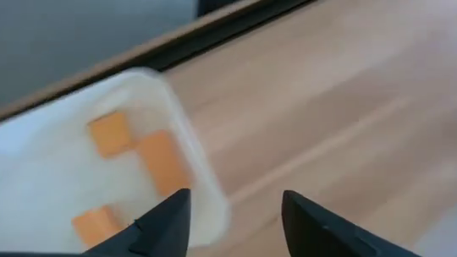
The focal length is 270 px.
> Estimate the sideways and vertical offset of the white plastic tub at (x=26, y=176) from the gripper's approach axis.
The gripper should go 17.2 cm to the left and 4.2 cm down.
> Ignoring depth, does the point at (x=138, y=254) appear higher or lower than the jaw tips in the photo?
The point at (x=138, y=254) is lower in the photo.
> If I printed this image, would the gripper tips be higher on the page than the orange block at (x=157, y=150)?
No.
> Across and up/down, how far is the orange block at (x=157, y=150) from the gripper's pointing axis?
To line the gripper up with the orange block at (x=157, y=150) in its own frame, it should move 6.2 cm to the left and 2.8 cm down.
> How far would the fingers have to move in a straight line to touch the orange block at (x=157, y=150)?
My estimate: 16.1 cm.
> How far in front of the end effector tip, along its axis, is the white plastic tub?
Looks like 11.8 cm.
